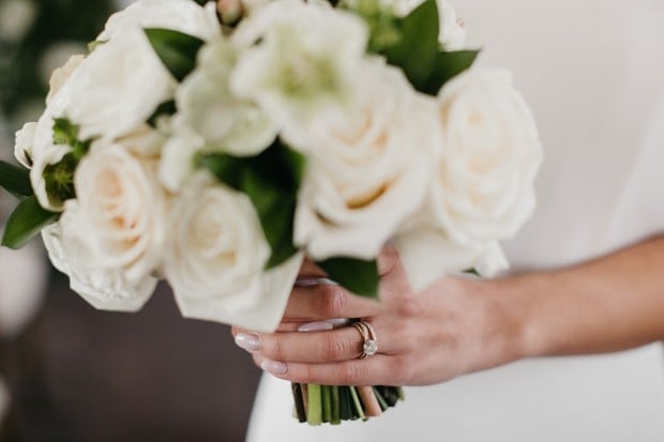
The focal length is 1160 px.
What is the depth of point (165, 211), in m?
0.420
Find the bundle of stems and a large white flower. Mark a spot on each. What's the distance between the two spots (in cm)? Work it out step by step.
Bundle of stems: at (342, 402), depth ≈ 57.7 cm
Large white flower: at (474, 179), depth ≈ 41.4 cm
Difference in the image plane ≈ 11.5 cm
Depth difference = 57.7 − 41.4 = 16.3 cm
Total distance = √(difference in the image plane² + depth difference²) = √(11.5² + 16.3²) = 19.9 cm
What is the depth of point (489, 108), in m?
0.421
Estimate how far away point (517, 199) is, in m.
0.425
